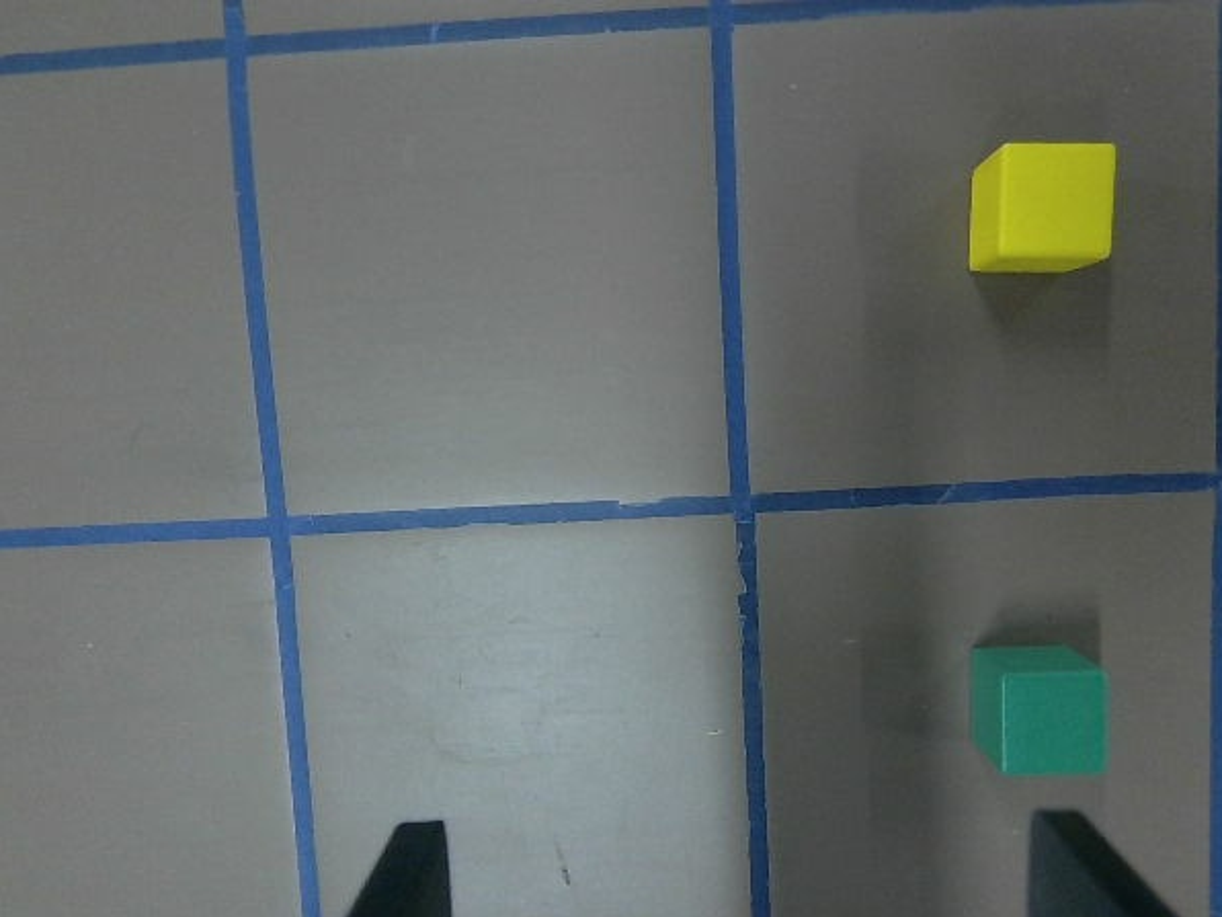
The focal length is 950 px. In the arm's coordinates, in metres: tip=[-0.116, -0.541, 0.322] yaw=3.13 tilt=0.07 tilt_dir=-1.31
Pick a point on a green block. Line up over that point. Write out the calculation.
Green block: at (1036, 696)
Going straight down, the gripper lands at: (699, 576)
Gap right in the picture ≈ 0.154 m
Gap up in the picture ≈ -0.052 m
Picture right, in the arm's axes = (cos(yaw), sin(yaw)) = (cos(3.13), sin(3.13)) = (-1.000, 0.012)
Picture up, in the arm's axes = (-sin(yaw), cos(yaw)) = (-0.012, -1.000)
Move = gap right * picture right + gap up * picture up = 0.154 * (-1.000, 0.012) + (-0.052) * (-0.012, -1.000) = (-0.153, 0.054) m
Target = tip + move = (-0.116, -0.541) + (-0.153, 0.054) = (-0.269, -0.487) m
Length of the move = sqrt((-0.153)^2 + 0.054^2) = 0.162 m
Lined up already (within 0.02 m)? 0.162 >= 0.02, so no
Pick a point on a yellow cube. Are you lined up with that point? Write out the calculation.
Yellow cube: at (1042, 195)
Going straight down, the gripper lands at: (699, 576)
Gap right in the picture ≈ 0.154 m
Gap up in the picture ≈ 0.173 m
Picture right, in the arm's axes = (cos(yaw), sin(yaw)) = (cos(3.13), sin(3.13)) = (-1.000, 0.012)
Picture up, in the arm's axes = (-sin(yaw), cos(yaw)) = (-0.012, -1.000)
Move = gap right * picture right + gap up * picture up = 0.154 * (-1.000, 0.012) + 0.173 * (-0.012, -1.000) = (-0.156, -0.171) m
Target = tip + move = (-0.116, -0.541) + (-0.156, -0.171) = (-0.272, -0.712) m
Length of the move = sqrt((-0.156)^2 + (-0.171)^2) = 0.231 m
Lined up (within 0.02 m)? 0.231 >= 0.02, so no
